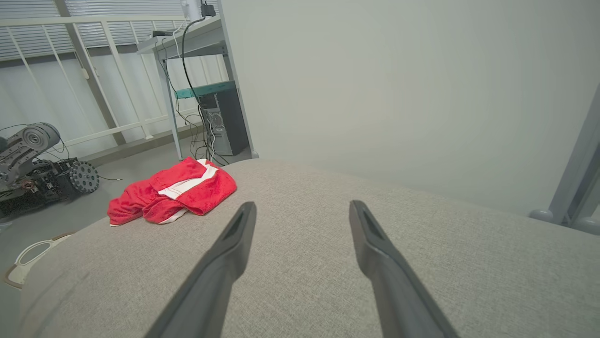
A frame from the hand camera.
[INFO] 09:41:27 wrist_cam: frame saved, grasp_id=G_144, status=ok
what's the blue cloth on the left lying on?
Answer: The cloth is actually red and white, and it's lying on a grey fabric-like surface.
Guess how far the spot at pixel (526, 91) is from the lens. (in centimetres) A rough figure will do. Digits only.
Answer: 41
Depth of the spot at pixel (516, 280) from the viewer? (in centimetres) A rough figure will do. Digits only.
Answer: 19
I want to know how far the spot at pixel (314, 319) is from the camera. (in centimetres) A rough figure will do. Digits only.
Answer: 18
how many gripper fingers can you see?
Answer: two
nearer the camera? the spot at pixel (165, 202) or the spot at pixel (211, 25)
Answer: spot at pixel (165, 202)
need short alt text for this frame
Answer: Two dark gripper fingers over a grey fabric-covered surface with a crumpled red and white cloth at the left.
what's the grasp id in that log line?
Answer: G_144
